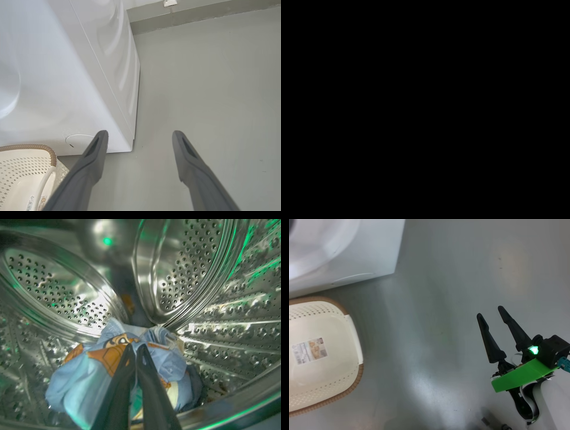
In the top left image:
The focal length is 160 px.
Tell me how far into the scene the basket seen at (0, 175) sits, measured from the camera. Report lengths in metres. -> ~0.427 m
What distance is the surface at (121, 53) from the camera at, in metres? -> ~0.421 m
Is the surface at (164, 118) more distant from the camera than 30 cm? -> yes
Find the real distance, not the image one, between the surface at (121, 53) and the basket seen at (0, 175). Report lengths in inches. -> ~19.0 in
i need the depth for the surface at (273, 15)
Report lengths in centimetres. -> ~72.8 cm
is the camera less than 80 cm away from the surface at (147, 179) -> yes
